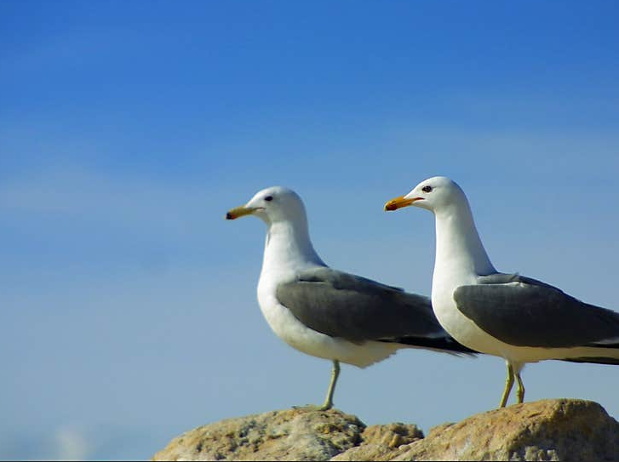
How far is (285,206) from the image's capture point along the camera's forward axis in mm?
16469

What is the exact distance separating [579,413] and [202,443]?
17.2 ft

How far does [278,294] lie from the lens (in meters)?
15.4

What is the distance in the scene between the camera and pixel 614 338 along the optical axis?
1319 cm

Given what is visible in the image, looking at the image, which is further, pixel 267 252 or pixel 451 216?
pixel 267 252

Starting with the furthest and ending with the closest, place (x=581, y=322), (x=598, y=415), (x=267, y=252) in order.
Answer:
(x=267, y=252), (x=581, y=322), (x=598, y=415)

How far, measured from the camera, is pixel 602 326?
43.4 feet

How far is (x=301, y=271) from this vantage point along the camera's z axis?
15.7 m

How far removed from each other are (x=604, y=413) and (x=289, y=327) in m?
5.35

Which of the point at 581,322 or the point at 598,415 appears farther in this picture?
the point at 581,322

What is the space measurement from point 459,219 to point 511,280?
1017mm

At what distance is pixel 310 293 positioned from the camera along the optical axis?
50.0ft

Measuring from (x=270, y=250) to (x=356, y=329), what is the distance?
200cm

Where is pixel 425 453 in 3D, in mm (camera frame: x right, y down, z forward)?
(1147, 2210, 11075)

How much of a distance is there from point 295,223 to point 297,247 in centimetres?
39

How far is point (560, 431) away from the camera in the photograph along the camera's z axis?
1054 cm

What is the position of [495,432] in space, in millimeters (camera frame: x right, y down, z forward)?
(1777, 1923, 10641)

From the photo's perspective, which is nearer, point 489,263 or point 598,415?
point 598,415

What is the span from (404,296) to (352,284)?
0.72m

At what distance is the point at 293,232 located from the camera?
53.4ft

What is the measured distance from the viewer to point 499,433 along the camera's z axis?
1060cm

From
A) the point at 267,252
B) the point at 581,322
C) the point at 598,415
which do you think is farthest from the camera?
the point at 267,252
